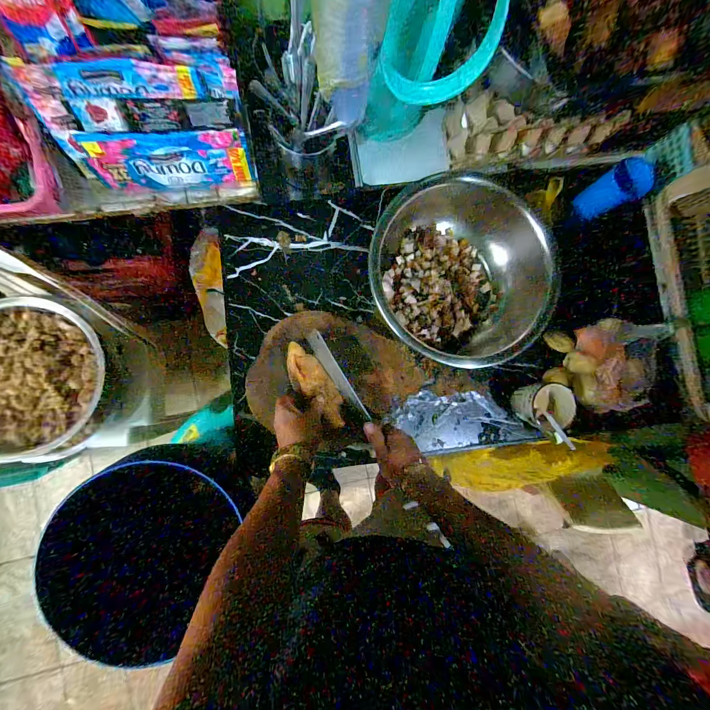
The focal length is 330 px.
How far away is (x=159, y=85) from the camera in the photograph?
47.4 cm

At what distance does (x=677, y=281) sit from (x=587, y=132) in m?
0.35

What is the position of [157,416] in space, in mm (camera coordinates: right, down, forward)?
(-559, 175, 938)

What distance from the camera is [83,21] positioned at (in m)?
0.44

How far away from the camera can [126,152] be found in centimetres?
50.3

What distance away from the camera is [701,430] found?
66.2 cm

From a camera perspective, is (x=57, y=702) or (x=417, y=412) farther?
(x=57, y=702)

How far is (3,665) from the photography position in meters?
1.13

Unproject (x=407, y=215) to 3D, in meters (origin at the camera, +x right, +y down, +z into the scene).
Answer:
(0.107, -0.282, 0.671)

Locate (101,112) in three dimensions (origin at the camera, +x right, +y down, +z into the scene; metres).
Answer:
(-0.374, -0.358, 0.489)

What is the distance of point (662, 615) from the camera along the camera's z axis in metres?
1.42

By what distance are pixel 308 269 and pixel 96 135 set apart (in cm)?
38.1

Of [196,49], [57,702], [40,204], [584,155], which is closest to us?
[196,49]

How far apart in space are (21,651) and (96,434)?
102.0 cm

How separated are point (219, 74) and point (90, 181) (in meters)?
0.27

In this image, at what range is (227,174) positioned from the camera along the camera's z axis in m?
0.57

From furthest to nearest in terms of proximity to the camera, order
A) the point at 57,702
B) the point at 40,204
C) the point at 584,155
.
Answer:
the point at 57,702
the point at 584,155
the point at 40,204

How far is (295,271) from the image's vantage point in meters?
0.68

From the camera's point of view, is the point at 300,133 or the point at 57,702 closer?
the point at 300,133

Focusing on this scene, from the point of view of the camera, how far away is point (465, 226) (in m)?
0.69

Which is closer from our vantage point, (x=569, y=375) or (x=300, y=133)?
(x=300, y=133)

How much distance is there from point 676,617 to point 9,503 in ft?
8.80

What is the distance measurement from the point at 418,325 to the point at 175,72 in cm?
53.6
